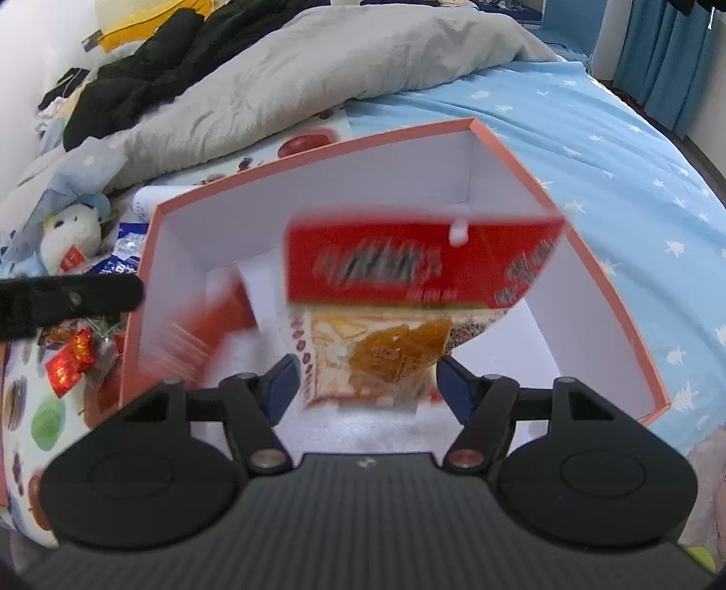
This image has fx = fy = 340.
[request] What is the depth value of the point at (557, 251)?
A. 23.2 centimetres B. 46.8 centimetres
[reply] A. 23.2 centimetres
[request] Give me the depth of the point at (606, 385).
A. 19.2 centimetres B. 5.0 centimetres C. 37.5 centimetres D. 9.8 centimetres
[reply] A. 19.2 centimetres
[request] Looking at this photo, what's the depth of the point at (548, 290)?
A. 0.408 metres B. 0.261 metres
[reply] B. 0.261 metres
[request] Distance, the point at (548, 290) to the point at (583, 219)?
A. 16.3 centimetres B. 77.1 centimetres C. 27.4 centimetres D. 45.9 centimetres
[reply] A. 16.3 centimetres
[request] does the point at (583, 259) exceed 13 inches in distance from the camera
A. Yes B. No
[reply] B. No
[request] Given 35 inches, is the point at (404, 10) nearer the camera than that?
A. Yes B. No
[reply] A. Yes
